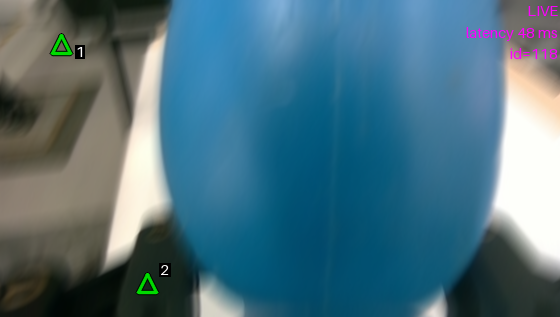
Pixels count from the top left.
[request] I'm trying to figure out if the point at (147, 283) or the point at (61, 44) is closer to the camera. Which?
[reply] Between the point at (61, 44) and the point at (147, 283), the nearer to the camera turns out to be the point at (147, 283).
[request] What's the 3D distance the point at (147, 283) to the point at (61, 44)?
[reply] The real-world distance between the point at (147, 283) and the point at (61, 44) is approximately 258.5 centimetres.
